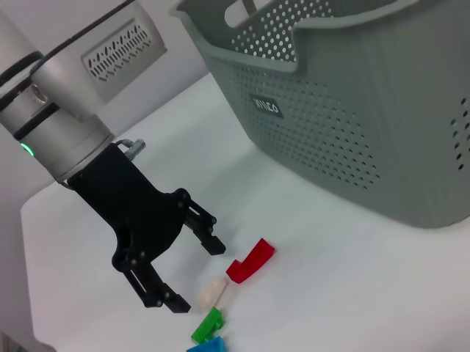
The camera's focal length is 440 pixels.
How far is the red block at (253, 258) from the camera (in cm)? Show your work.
Real span ≈ 4.9 cm
Edges: (230, 278), (270, 245)
Span in the image = √((270 - 230)² + (278 - 245)²) = 52 px
Depth = focal length × real span / span in the image = 440 × 4.9 / 52 = 41.5 cm
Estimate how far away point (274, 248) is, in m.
0.424
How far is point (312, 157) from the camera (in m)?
0.427
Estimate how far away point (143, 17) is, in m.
0.323
